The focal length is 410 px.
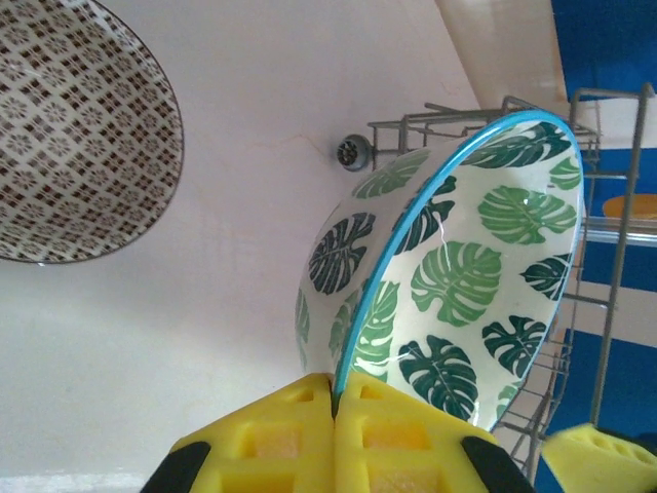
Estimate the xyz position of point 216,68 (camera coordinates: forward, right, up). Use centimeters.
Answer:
(28.9, -8.1, 12.8)

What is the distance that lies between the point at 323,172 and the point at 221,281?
148mm

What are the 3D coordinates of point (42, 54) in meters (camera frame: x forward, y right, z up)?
(0.193, -0.138, 0.092)

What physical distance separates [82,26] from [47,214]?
0.090 m

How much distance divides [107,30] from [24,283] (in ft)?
0.454

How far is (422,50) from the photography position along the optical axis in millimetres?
507

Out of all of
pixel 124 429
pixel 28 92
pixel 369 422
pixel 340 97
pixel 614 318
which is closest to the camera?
pixel 369 422

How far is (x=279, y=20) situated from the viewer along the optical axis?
328 millimetres

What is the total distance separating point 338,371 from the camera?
0.080 m

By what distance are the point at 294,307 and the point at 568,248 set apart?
26.7cm

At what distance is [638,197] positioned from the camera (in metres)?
0.769

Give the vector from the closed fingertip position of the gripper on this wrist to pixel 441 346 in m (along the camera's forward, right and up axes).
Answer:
(0.072, 0.045, -0.006)

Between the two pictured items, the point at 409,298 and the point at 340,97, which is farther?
the point at 340,97

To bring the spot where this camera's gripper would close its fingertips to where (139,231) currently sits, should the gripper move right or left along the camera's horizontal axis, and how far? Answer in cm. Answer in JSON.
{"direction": "left", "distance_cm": 9.6}

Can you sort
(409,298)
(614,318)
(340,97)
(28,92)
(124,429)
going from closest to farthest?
1. (409,298)
2. (28,92)
3. (124,429)
4. (340,97)
5. (614,318)

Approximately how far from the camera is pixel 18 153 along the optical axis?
0.199m

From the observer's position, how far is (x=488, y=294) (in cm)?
16.5

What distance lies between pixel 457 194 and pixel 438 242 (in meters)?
0.022

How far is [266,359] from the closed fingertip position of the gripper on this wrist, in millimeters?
282

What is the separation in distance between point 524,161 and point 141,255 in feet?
0.756

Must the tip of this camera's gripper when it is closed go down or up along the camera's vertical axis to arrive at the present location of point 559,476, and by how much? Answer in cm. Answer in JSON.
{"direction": "down", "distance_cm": 9.9}

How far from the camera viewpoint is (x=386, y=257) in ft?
0.261

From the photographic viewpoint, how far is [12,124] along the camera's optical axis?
0.196 meters

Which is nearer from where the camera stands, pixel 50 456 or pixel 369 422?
pixel 369 422

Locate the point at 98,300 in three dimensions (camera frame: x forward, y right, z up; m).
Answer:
(0.245, -0.141, -0.033)

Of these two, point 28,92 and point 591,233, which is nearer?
point 28,92

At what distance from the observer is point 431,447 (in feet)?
0.204
